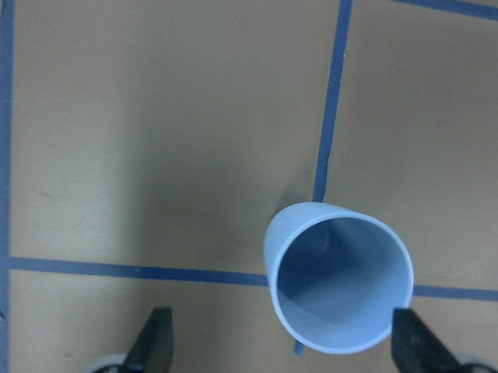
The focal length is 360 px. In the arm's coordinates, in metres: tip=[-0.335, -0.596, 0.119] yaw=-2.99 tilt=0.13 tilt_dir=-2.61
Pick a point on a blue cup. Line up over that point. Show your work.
Blue cup: at (339, 270)
Going straight down, the gripper lands at: (267, 291)
Error right in the picture: about 0.070 m
Error up in the picture: about -0.017 m, after correcting for the viewing angle (in raw pixels, the point is above the landing spot)
Picture right, in the arm's axes = (cos(yaw), sin(yaw)) = (cos(-2.99), sin(-2.99)) = (-0.989, -0.151)
Picture up, in the arm's axes = (-sin(yaw), cos(yaw)) = (0.151, -0.989)
Move = error right * picture right + error up * picture up = 0.070 * (-0.989, -0.151) + (-0.017) * (0.151, -0.989) = (-0.072, 0.006) m
Target = tip + move = (-0.335, -0.596) + (-0.072, 0.006) = (-0.407, -0.590) m
Distance to move = sqrt((-0.072)^2 + 0.006^2) = 0.072 m
Lined up already (within 0.02 m)? 0.072 >= 0.02, so no
